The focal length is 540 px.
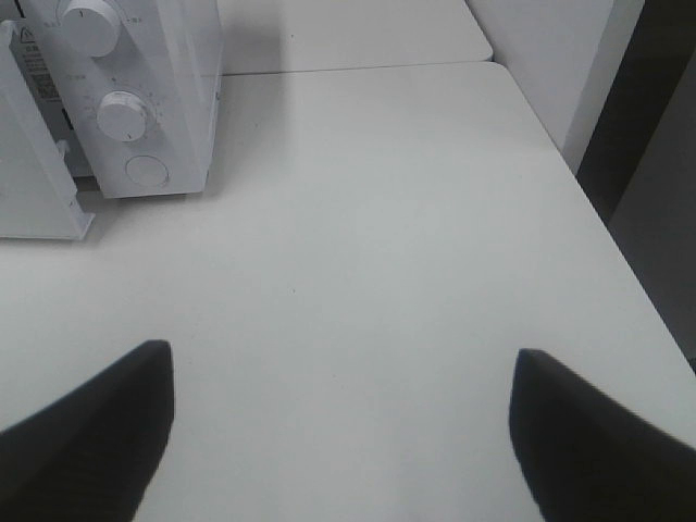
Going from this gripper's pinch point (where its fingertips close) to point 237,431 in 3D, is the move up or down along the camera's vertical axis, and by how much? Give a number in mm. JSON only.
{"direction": "down", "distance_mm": 94}

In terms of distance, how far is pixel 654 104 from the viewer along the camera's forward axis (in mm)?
1429

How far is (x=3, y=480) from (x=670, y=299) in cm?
127.3

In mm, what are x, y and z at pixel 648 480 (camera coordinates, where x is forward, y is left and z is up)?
(73, -40, -32)

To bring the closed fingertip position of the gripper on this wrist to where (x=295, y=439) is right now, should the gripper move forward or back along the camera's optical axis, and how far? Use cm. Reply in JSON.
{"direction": "forward", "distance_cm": 23.6}

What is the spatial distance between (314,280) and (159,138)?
7.02 inches

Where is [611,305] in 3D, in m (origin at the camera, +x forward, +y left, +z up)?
(0.432, -0.207, -0.050)

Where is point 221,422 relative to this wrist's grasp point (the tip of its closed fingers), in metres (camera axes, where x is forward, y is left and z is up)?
(0.246, 0.085, -0.090)

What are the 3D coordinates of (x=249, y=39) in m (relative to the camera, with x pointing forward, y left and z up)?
(0.740, 0.134, 0.273)

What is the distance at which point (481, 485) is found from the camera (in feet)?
1.100

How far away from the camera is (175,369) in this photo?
39.4 centimetres

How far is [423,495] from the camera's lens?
1.086ft

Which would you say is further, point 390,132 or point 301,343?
point 390,132

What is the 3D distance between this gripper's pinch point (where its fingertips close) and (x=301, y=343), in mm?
293

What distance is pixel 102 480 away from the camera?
85mm

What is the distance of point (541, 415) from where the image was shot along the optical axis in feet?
0.345

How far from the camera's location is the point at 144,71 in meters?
0.419

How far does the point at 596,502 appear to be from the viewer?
0.285ft

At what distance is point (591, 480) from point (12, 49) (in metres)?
0.455

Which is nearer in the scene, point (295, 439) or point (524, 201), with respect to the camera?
point (295, 439)

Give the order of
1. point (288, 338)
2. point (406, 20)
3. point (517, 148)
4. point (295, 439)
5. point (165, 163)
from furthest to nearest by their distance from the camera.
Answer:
point (406, 20), point (517, 148), point (165, 163), point (288, 338), point (295, 439)

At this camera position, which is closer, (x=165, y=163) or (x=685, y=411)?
(x=685, y=411)

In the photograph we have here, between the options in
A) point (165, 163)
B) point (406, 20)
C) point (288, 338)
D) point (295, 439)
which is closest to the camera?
point (295, 439)

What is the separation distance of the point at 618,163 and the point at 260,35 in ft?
3.240

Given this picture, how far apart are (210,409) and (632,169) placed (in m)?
1.229

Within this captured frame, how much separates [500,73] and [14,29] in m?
0.517

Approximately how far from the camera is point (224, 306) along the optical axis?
433mm
